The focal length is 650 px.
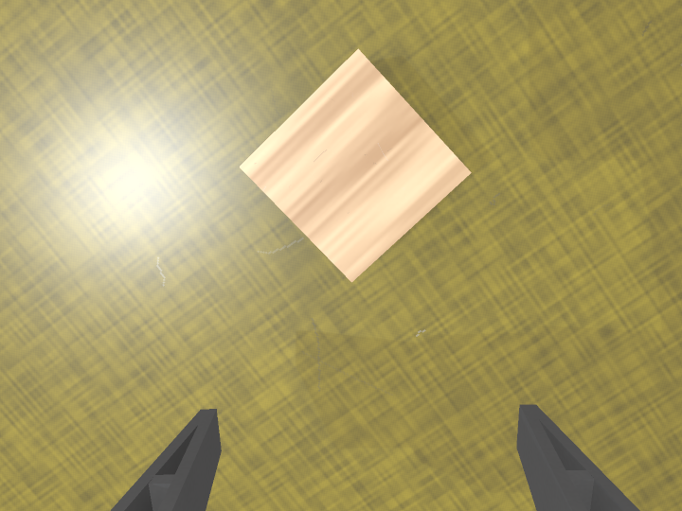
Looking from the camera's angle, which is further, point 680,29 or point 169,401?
point 169,401

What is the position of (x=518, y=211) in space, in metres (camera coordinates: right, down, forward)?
(0.051, -0.013, 0.186)

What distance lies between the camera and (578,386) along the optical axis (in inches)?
7.72

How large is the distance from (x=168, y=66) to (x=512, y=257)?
112mm

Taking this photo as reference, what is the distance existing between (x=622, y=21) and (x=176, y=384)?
6.47 inches

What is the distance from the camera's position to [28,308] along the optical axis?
19.5 cm

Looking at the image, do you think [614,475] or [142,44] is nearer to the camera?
[142,44]

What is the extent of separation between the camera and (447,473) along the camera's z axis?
0.20 m

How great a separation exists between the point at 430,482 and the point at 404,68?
0.411 feet

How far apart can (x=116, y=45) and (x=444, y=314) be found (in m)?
0.12

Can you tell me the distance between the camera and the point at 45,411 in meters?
0.20

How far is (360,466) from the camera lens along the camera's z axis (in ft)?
0.67

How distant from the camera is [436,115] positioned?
18.1 centimetres

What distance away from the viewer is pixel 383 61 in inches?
7.03

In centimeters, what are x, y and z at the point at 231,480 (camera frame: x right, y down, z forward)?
(-3.5, 7.1, 20.5)

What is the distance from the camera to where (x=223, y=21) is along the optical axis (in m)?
0.18

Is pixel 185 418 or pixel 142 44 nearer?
pixel 142 44
